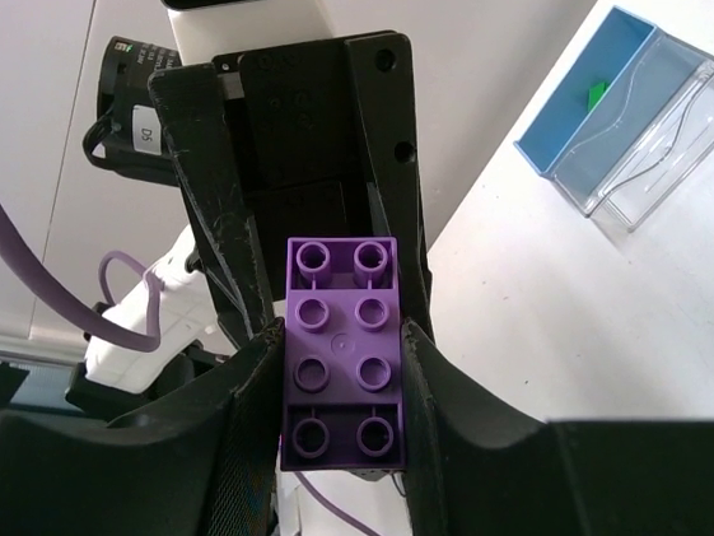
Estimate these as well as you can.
Estimate the camera's range to point [79, 256]. Answer: About 76.9cm
between point [666, 102] and point [512, 106] which is further from camera Answer: Point [512, 106]
point [397, 75] vs point [483, 360], which is further away Answer: Point [483, 360]
How far away from the viewer does point [242, 234] sit? Answer: About 16.6cm
Depth to point [139, 259], please. Answer: About 78.3cm
Compute the norm of the vector from point [666, 102] to point [397, 75]. Answer: About 44.4cm
